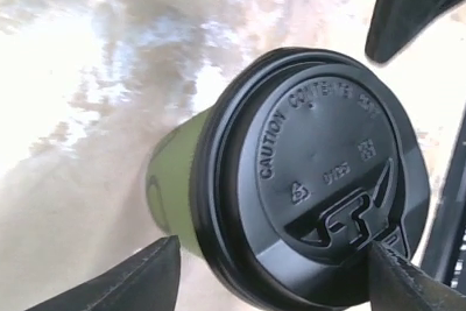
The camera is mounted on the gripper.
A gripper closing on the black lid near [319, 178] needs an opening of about 8.5 centimeters.
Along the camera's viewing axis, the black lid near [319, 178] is 14.0 centimeters out.
